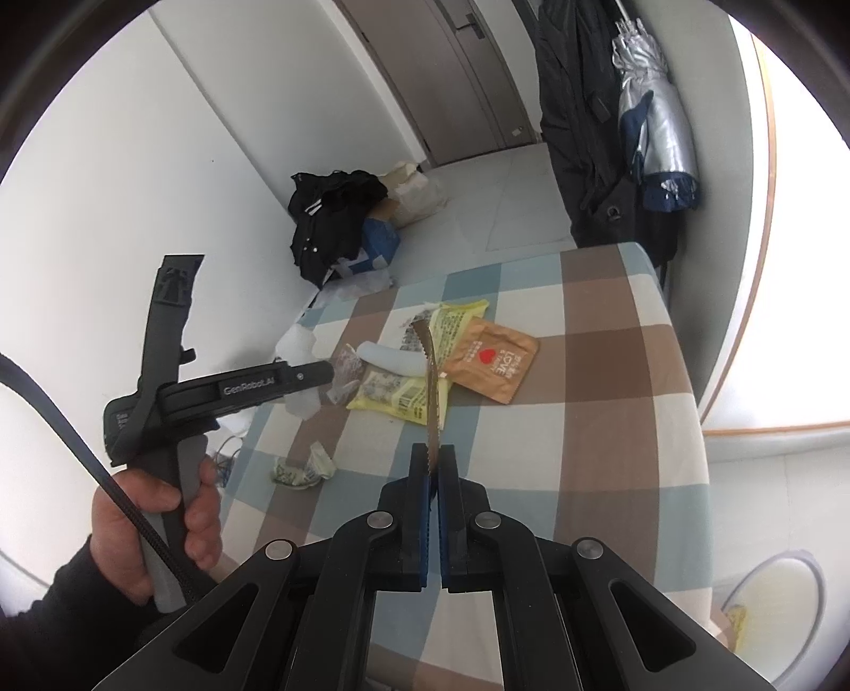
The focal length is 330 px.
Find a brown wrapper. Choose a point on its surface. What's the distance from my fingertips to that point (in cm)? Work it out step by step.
Where the fingertips would meet: pixel (435, 459), depth ≈ 12.9 cm
Brown wrapper: pixel (491, 358), depth ≈ 25.2 cm
Forward = object depth - fingertip depth = 25.2 - 12.9 = 12.3 cm
Right of the fingertips ≈ 4.4 cm
Down from the fingertips ≈ -4.5 cm
Total distance = sqrt(forward^2 + right^2 + down^2) = sqrt(12.3^2 + 4.4^2 + (-4.5)^2) = 13.8 cm
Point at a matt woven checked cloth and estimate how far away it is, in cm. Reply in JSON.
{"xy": [597, 449], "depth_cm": 18.2}
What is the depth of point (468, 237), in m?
1.267
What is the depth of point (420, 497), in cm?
8.9
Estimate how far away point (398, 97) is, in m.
1.757
